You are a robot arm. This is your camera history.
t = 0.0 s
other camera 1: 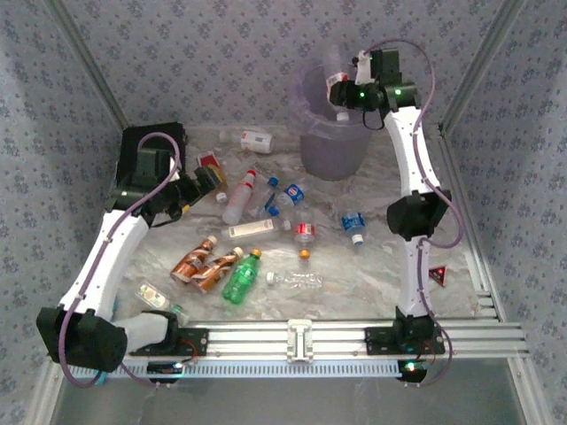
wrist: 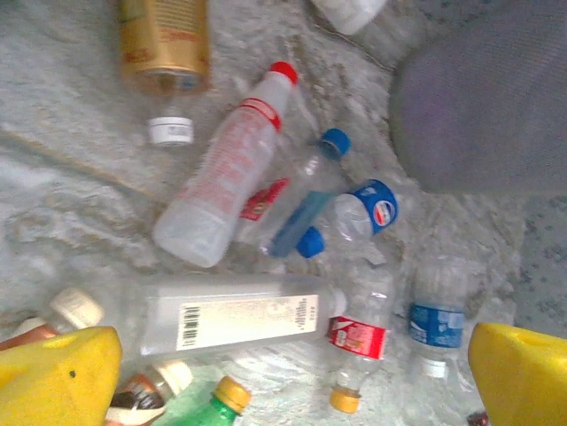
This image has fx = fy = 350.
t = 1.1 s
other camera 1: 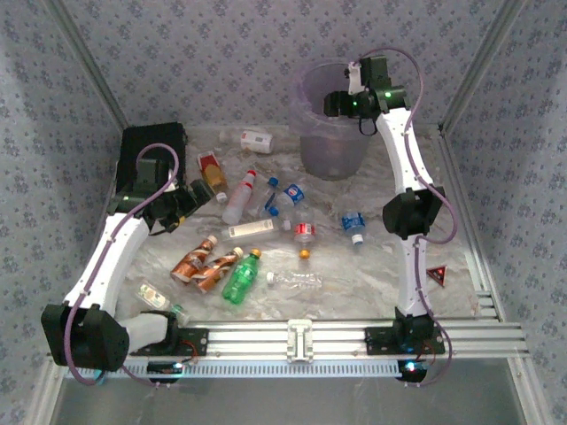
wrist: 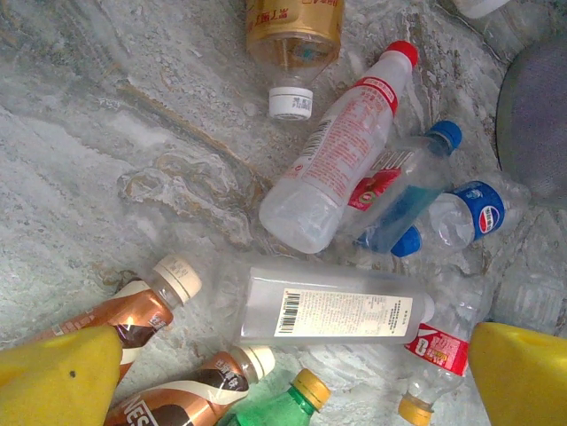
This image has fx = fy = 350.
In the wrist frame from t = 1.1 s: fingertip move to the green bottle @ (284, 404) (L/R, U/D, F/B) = 0.01 metres left, then 0.18 metres down, then 0.11 metres forward
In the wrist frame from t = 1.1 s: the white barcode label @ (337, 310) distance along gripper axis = 0.13 metres
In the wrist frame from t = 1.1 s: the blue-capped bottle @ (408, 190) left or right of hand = right
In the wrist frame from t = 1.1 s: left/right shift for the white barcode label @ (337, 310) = 0.03 metres right
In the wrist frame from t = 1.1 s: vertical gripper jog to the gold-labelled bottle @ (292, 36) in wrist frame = 0.08 metres up
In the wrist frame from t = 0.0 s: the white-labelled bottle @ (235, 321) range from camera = 0.26 metres
